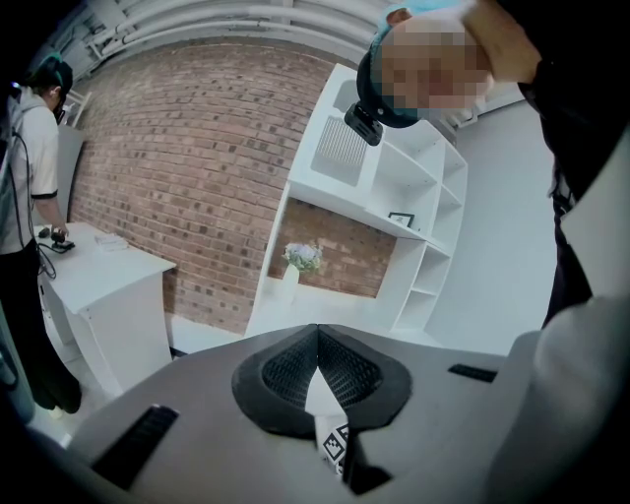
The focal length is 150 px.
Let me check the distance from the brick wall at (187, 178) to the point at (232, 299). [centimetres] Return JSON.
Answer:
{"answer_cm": 73.4}
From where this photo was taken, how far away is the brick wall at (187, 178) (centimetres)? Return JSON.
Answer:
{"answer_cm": 61.3}
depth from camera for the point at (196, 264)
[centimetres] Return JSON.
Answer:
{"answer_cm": 70.3}
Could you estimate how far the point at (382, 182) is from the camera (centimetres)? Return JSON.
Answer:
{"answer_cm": 77.7}
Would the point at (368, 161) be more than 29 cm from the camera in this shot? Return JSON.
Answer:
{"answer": true}
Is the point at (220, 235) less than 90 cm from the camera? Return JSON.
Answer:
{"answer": true}
